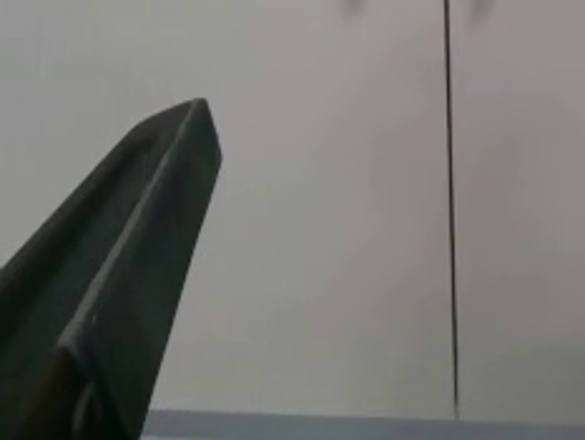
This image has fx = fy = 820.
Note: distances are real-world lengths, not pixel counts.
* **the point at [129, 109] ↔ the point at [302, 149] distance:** 12.4 cm.
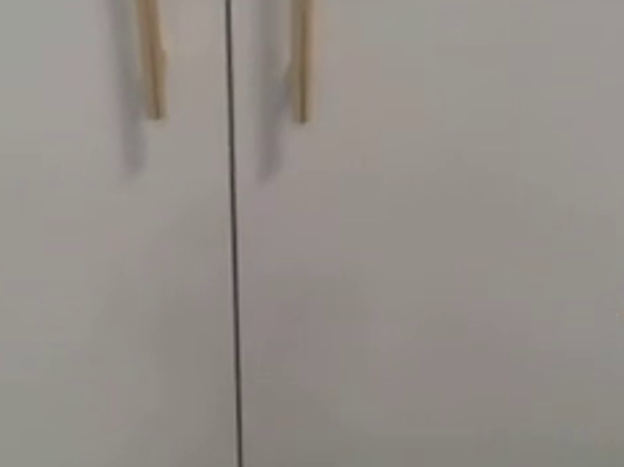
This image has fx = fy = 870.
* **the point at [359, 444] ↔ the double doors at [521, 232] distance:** 20.2 cm.
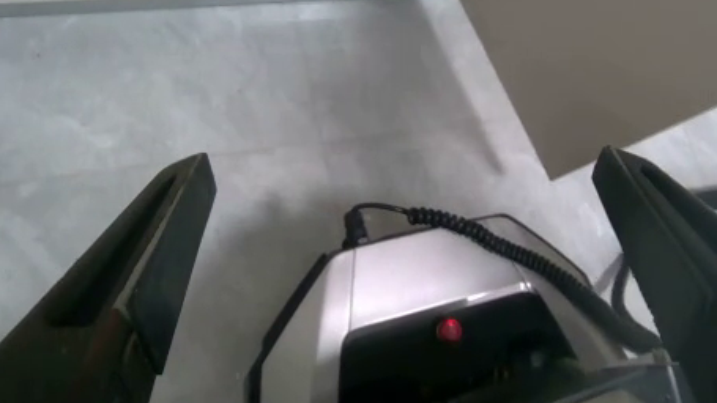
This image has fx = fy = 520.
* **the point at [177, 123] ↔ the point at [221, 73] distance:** 11.6 cm.
